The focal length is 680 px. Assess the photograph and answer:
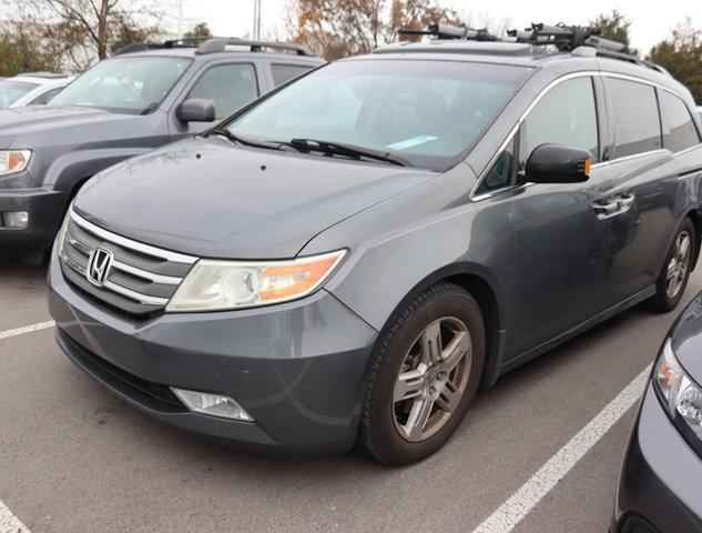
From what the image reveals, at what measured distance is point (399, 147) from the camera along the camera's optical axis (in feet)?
10.4

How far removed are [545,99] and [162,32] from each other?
2195 cm

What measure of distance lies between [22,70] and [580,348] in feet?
74.2

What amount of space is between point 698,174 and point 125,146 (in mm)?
4168

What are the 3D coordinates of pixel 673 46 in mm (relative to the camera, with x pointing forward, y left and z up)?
(42781, -20292, 13842)

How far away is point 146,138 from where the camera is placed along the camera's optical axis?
5.16 metres

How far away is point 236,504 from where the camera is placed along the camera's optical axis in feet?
8.30

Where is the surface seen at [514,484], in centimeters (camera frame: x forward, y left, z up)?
(277, -66, -89)

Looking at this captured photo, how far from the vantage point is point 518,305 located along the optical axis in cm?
312

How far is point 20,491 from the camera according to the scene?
8.24ft

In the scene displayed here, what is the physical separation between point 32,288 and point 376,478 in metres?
3.22

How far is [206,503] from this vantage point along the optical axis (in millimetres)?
2523

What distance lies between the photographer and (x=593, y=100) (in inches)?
148

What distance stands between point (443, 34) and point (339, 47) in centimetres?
2666

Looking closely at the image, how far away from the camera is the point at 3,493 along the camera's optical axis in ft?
8.20

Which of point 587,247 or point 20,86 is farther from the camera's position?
point 20,86

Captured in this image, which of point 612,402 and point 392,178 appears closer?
point 392,178

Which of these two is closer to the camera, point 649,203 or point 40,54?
point 649,203

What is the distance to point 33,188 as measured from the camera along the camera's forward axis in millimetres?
4578

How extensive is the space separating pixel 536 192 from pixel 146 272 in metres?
1.79

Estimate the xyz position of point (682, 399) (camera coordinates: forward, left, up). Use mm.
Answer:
(1896, -924, -369)

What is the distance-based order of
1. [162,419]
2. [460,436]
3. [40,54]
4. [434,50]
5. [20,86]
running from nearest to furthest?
[162,419] → [460,436] → [434,50] → [20,86] → [40,54]

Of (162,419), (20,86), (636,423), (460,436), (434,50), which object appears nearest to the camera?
(636,423)
